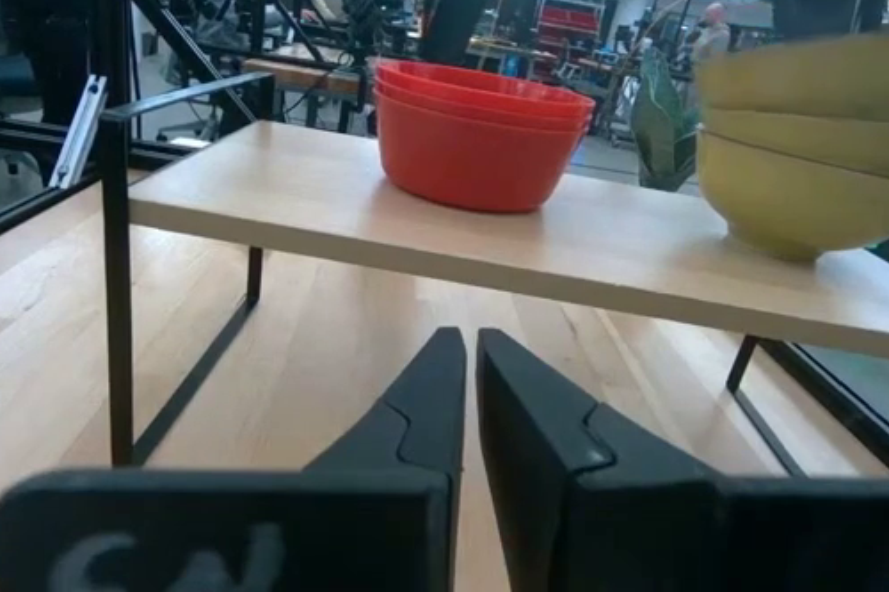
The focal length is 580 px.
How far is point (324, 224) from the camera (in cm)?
25.1
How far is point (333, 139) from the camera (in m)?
0.400
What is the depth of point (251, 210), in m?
0.252
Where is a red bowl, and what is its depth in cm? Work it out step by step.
Pixel: (472, 164)
Edge pixels: (379, 143), (561, 175)
Size in pixels = sqrt((561 - 379)^2 + (175 - 143)^2) = 185 px
Physical size ≈ 10.0 cm
Distance from the camera = focal length * physical size / size in pixels = 580 * 10.0 / 185 = 31.4 cm
